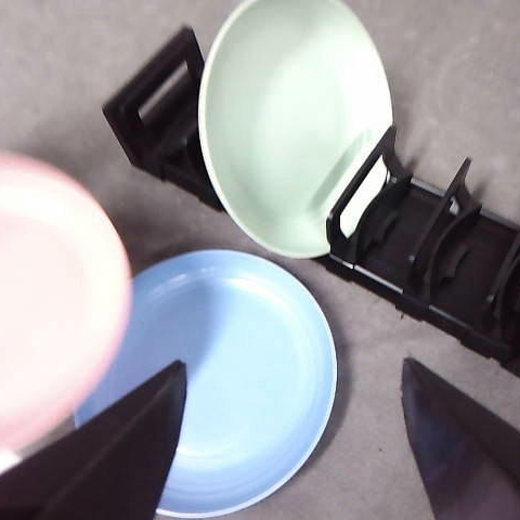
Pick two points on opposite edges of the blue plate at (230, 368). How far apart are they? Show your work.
True size ≈ 17.6 cm
Edge pixels: (121, 346), (321, 434)
Size in pixels = √((321 − 121)² + (434 − 346)²) = 219 px
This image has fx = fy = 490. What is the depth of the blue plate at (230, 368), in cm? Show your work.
Distance from the camera = focal length × true size / size in pixels = 490 × 17.6 / 219 = 39.4 cm
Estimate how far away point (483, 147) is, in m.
0.48
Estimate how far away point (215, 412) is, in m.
0.38
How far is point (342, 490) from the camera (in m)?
0.35
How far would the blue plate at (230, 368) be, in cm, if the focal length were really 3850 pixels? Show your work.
Distance from the camera = focal length × true size / size in pixels = 3850 × 17.6 / 219 = 309.4 cm
